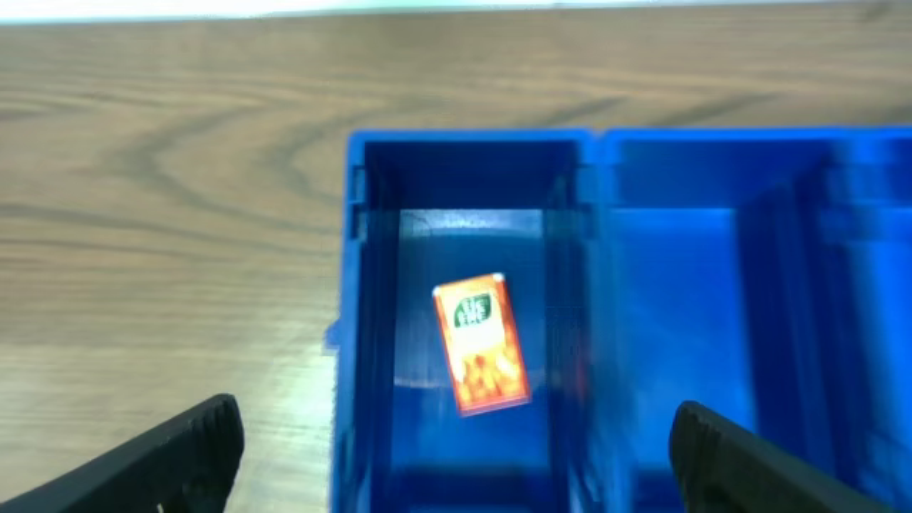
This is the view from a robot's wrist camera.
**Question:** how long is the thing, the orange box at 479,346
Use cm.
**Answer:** approximately 6.2 cm

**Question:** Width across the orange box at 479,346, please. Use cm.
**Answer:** approximately 3.5 cm

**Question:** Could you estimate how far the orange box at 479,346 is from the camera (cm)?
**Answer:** approximately 22.1 cm

